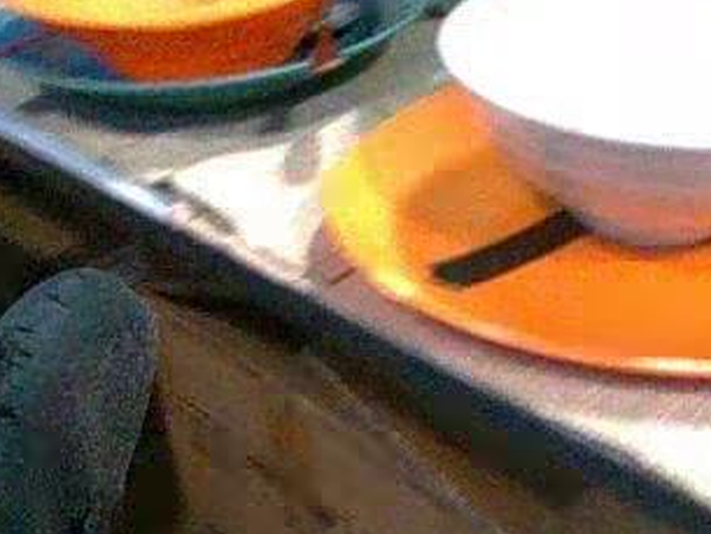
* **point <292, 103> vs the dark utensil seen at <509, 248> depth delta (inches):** 4.8
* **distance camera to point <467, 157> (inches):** 15.1
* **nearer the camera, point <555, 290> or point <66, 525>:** point <66, 525>
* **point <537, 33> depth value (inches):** 14.7
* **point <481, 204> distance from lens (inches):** 14.2
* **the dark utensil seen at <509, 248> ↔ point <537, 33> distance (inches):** 3.8
